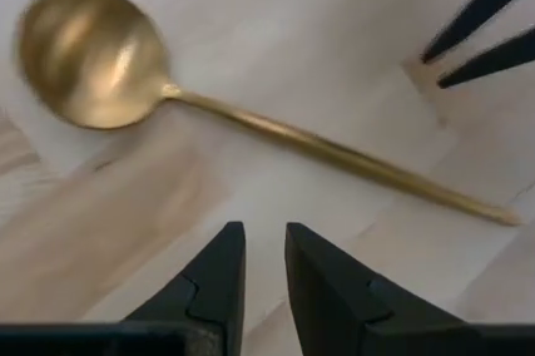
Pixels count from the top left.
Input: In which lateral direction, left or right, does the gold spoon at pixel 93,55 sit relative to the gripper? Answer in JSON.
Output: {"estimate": "left"}
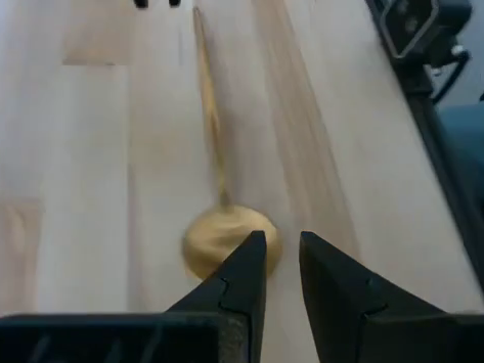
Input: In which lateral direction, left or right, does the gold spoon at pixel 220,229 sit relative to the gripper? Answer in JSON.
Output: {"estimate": "left"}
